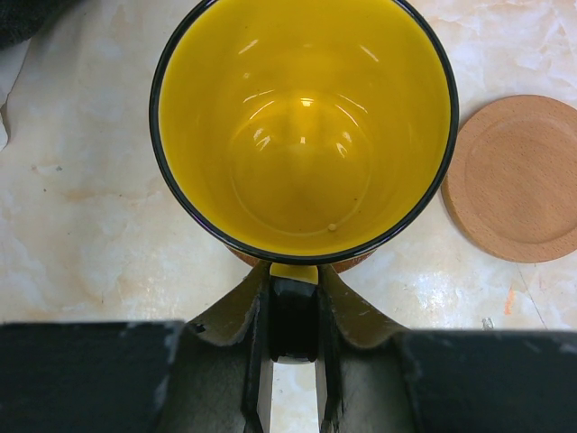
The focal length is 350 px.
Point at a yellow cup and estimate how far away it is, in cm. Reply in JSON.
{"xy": [304, 126], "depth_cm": 16.5}
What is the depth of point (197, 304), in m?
0.19
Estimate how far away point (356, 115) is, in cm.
15.4
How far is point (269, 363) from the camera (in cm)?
9.3
